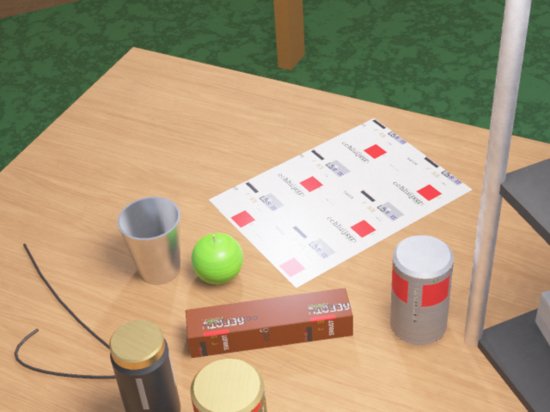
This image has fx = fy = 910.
[INFO] the box near (269, 323) camera range: 1.05 meters
[INFO] estimated depth of the spot at (357, 190): 1.27 meters
[INFO] the cup near (157, 251) depth value: 1.11 meters
[INFO] further back: the spot at (338, 197) or the spot at (222, 75): the spot at (222, 75)
[INFO] the can near (420, 289) or the spot at (426, 199) farther away: the spot at (426, 199)
[INFO] farther object (the spot at (329, 233) | the spot at (444, 406)): the spot at (329, 233)
